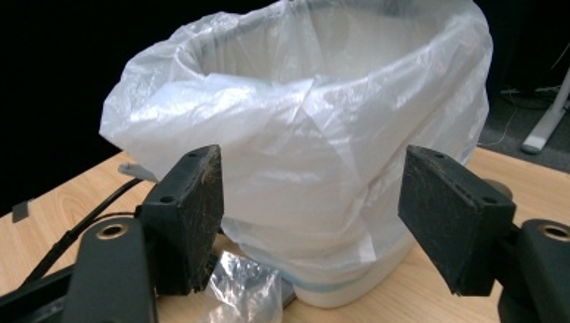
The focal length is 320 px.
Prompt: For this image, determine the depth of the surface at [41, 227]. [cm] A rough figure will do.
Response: 47 cm

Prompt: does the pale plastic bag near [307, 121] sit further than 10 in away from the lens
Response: no

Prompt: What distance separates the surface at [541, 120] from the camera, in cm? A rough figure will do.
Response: 143 cm

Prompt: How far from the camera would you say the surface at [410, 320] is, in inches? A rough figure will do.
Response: 12 in

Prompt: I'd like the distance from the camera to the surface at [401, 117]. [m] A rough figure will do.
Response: 0.16 m

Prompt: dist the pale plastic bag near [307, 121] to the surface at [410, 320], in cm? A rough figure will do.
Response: 24 cm

